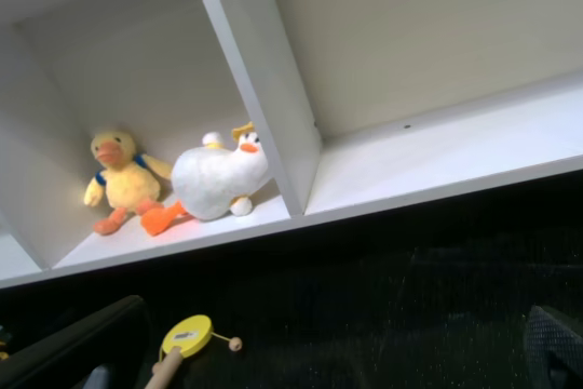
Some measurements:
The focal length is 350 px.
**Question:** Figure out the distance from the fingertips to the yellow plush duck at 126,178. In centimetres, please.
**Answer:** 42.6 centimeters in a straight line.

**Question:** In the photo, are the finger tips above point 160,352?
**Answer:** Yes.

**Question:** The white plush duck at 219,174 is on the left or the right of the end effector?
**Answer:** Looks like left.

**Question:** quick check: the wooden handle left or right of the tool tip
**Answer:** Left for the wooden handle.

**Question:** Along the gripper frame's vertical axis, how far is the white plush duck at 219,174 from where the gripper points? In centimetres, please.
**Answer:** The up/down move of the end effector in its own frame that lines it up with the white plush duck at 219,174 is 6.9 centimeters down.

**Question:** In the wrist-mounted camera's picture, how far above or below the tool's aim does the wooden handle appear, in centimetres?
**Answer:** The wooden handle is 21.0 centimeters down.

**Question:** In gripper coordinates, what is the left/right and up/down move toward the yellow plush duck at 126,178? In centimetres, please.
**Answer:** The gripper should go 24.8 centimeters left and 11.7 centimeters down.

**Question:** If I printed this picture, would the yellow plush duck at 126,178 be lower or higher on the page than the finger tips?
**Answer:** The yellow plush duck at 126,178 is higher in the picture.

